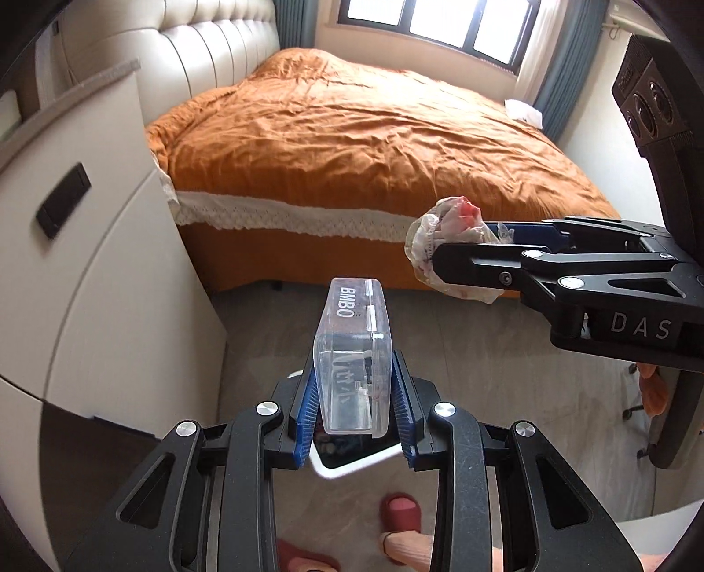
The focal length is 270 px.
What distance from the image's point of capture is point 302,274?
0.746 m

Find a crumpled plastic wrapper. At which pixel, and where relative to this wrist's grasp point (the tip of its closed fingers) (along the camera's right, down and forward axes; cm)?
(445, 240), offset (4.1, -5.9, -1.7)

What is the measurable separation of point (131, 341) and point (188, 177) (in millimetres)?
370

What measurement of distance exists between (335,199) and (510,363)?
0.846 meters

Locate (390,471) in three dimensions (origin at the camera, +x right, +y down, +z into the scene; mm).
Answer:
(106, 494, 636)

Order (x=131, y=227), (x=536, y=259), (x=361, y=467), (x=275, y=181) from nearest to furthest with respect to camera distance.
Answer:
(x=536, y=259) < (x=131, y=227) < (x=361, y=467) < (x=275, y=181)

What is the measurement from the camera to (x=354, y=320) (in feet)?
0.355

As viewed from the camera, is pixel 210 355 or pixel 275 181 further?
pixel 210 355

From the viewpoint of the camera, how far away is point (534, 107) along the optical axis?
1625 mm

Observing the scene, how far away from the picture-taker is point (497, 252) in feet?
0.313

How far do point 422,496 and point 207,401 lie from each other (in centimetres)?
63.3

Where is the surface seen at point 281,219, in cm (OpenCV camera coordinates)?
(-15.4, -16.3, 55.8)

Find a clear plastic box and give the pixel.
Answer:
(353, 357)

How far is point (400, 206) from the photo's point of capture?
556mm

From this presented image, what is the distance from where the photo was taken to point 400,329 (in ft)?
2.930

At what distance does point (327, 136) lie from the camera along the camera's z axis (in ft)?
1.845

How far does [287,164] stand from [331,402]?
50.9 cm

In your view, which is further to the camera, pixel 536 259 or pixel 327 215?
pixel 327 215

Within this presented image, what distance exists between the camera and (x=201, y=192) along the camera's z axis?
1.563ft

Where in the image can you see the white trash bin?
(349, 467)

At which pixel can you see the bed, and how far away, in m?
[352,145], 0.557 m
